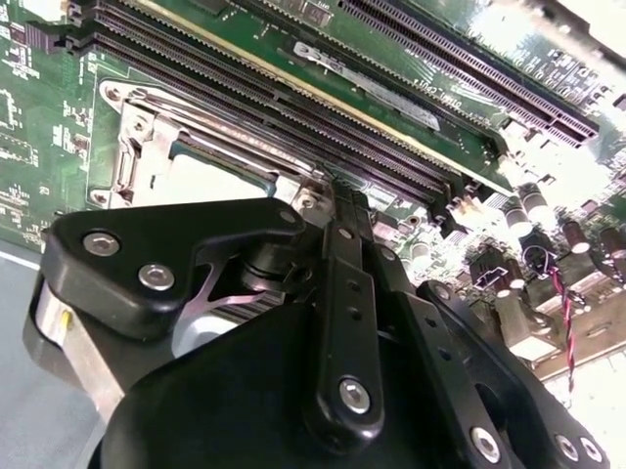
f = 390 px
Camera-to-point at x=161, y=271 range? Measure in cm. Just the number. 7.4
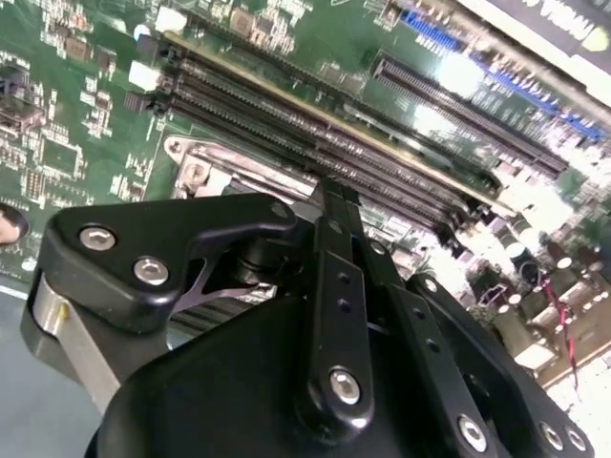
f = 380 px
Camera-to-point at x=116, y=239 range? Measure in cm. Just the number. 7.4
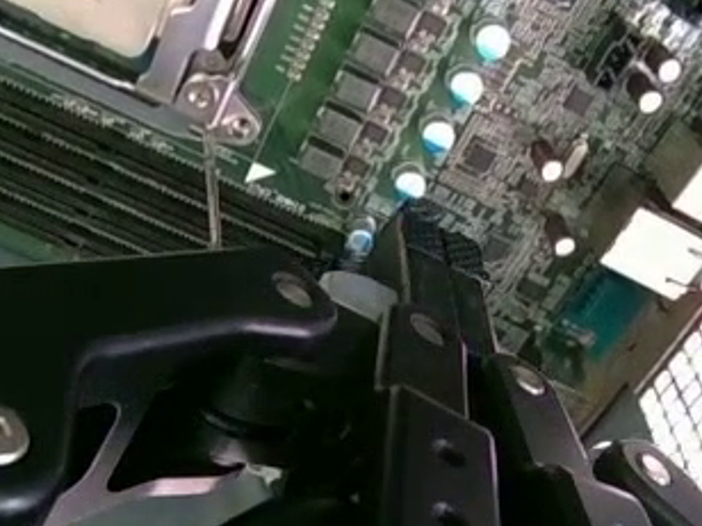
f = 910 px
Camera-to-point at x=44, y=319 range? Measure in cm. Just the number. 8.8
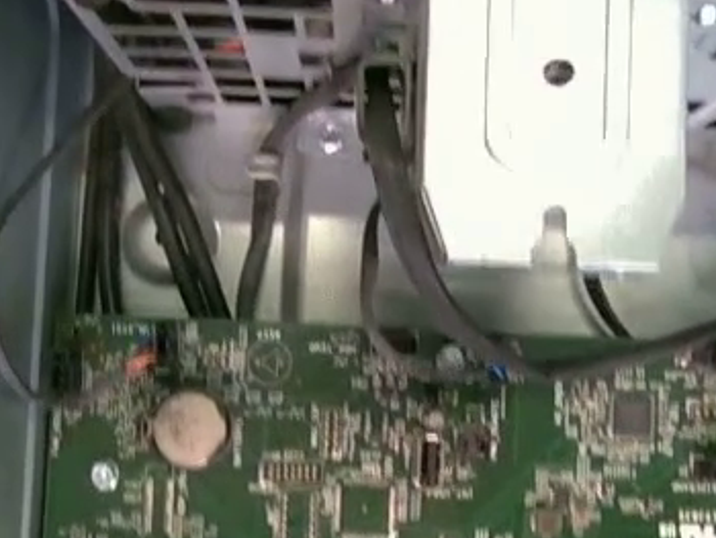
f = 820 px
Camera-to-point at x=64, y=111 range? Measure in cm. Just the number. 22.8
